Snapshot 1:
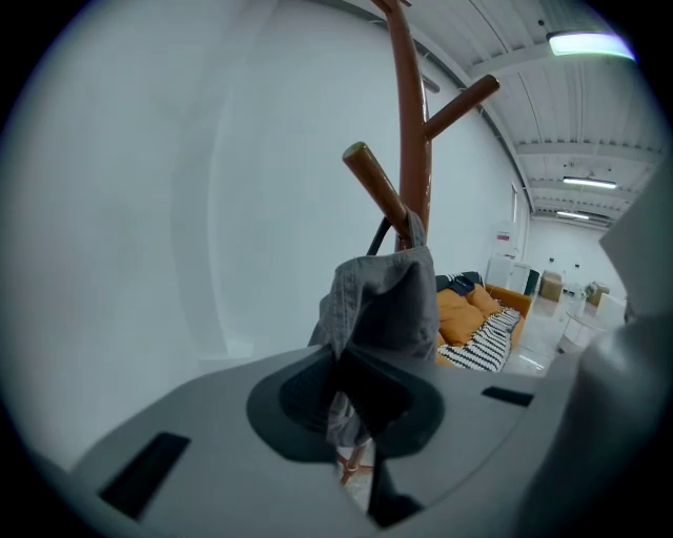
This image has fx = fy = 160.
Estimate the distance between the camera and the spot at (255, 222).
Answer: 544 millimeters
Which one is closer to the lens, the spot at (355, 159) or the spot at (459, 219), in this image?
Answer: the spot at (355, 159)
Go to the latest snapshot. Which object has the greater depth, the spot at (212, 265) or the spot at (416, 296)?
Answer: the spot at (212, 265)
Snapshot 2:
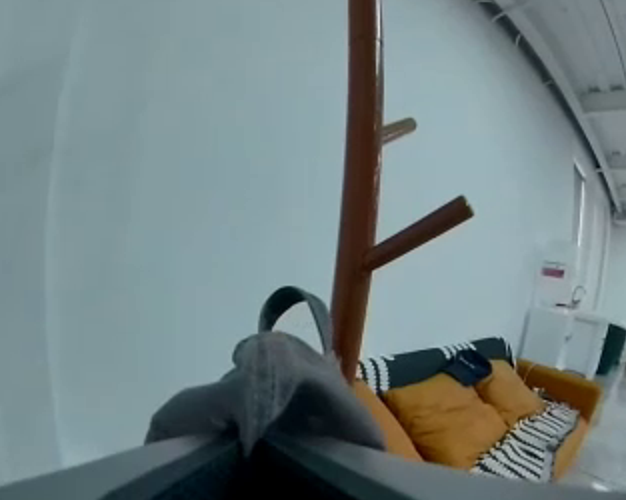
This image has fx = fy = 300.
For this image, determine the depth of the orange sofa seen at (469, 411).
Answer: 1022 millimeters
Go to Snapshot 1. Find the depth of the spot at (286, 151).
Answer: 522 millimeters
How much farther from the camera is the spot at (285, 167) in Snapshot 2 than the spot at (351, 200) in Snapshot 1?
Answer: 154 millimeters
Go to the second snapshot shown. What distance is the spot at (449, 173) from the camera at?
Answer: 1285 millimeters
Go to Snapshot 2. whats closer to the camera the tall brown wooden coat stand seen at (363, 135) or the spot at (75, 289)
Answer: the tall brown wooden coat stand seen at (363, 135)
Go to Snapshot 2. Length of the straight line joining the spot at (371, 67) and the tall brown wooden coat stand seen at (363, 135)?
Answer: 63 millimeters
